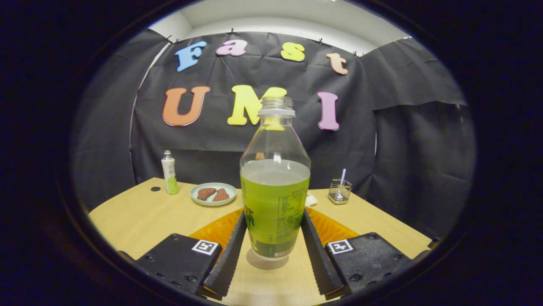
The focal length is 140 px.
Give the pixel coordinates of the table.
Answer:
(140, 216)

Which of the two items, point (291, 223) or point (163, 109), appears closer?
point (291, 223)

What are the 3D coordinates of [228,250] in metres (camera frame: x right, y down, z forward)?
(-0.032, 0.073, 0.066)

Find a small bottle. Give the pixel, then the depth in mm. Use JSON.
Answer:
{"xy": [169, 172], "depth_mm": 428}

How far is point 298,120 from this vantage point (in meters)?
0.760

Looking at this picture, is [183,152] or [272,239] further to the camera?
[183,152]

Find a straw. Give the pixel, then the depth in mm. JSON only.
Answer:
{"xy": [338, 193], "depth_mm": 503}

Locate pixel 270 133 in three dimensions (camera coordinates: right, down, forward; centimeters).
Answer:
(-0.3, -2.0, 10.3)

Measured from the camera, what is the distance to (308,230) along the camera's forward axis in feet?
0.324

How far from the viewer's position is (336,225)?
0.307 feet

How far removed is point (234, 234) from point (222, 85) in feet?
2.816

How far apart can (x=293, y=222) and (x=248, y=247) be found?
0.805ft

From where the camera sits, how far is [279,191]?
9.3cm

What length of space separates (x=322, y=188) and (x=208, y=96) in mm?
958

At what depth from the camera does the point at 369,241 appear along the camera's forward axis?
56 mm

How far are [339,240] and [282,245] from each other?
65 mm

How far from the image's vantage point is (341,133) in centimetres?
80.8

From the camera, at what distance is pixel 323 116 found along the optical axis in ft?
2.557

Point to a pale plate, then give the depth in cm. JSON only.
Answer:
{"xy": [213, 200], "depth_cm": 44.0}

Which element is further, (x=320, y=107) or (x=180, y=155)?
(x=320, y=107)

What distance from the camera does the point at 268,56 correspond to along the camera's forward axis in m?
0.697
